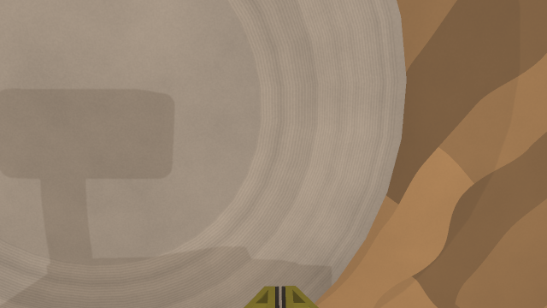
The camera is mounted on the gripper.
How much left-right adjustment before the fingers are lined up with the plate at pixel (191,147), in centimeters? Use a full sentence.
The horizontal offset in the image from the tool tip to the plate at pixel (191,147) is 3.8 centimeters to the left.

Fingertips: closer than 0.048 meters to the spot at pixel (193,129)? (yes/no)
no

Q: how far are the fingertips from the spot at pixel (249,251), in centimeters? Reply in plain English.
Straight-line range from the fingertips to the spot at pixel (249,251): 5.8 centimeters.

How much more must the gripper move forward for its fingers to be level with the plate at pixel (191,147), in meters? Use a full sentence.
The remaining forward travel before the fingers are even with the plate at pixel (191,147) is 0.058 meters.

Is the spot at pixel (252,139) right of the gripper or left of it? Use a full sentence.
The side of the gripper that the spot at pixel (252,139) is on is the left.

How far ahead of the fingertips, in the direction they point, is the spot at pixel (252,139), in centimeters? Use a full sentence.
The approach-axis offset between the TCP and the spot at pixel (252,139) is 5.9 centimeters.

